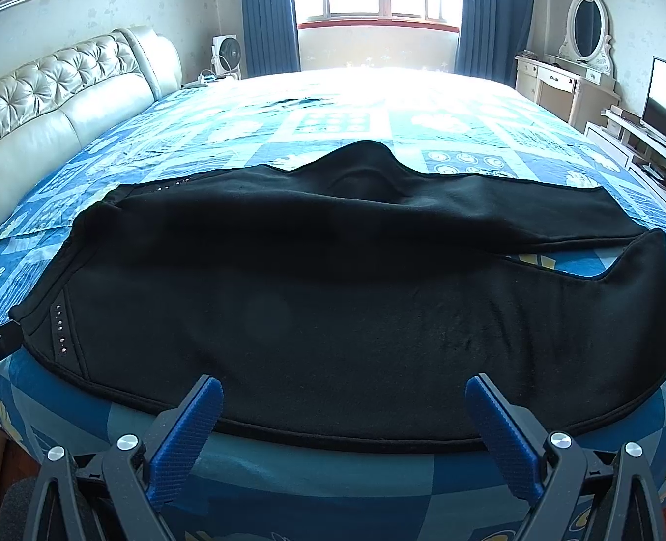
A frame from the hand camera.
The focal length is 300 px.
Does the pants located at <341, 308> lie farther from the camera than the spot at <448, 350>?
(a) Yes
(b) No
a
